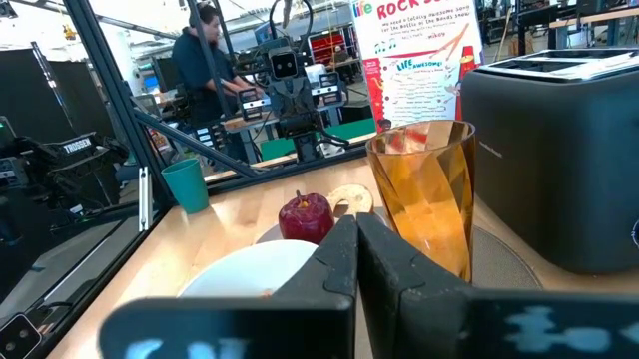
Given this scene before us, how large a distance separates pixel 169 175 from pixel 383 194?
519 mm

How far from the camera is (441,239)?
269 mm

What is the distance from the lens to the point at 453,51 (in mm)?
526

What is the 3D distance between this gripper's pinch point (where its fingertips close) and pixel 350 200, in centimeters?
36.8

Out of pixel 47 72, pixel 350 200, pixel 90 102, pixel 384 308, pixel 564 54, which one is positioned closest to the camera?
pixel 384 308

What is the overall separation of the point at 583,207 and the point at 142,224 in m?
0.719

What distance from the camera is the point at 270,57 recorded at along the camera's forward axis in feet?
1.883

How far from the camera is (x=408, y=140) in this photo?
30.6 centimetres

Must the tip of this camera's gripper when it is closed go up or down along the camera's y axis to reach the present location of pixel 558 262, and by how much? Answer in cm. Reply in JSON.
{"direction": "down", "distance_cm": 5.9}

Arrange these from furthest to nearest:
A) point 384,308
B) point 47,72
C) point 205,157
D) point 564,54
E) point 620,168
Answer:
point 47,72 → point 205,157 → point 564,54 → point 620,168 → point 384,308

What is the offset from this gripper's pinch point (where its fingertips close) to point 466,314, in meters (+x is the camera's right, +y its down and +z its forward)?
(0.007, -0.003, -0.072)

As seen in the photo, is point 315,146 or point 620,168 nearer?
point 620,168

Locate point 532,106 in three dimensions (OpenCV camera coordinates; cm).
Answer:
(18.5, -6.3, 27.8)

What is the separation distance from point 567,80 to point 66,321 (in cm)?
61.2

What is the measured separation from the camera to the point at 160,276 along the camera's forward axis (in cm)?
47.8

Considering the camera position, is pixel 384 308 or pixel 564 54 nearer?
pixel 384 308

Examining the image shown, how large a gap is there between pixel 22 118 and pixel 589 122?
3.584 metres

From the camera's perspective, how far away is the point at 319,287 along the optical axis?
2.40 inches

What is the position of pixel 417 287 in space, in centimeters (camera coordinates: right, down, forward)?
(1.8, 2.1, 6.1)

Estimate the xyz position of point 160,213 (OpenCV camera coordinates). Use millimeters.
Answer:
(-364, 81, 736)

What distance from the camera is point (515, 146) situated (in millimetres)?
313

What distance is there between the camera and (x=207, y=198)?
0.707 m

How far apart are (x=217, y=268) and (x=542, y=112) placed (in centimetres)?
32.7

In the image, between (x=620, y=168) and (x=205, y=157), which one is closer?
(x=620, y=168)

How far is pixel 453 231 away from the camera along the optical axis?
0.882ft

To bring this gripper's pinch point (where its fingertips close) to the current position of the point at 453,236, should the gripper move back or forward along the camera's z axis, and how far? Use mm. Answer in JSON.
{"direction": "forward", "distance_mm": 161}

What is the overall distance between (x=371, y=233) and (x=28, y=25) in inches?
174.95
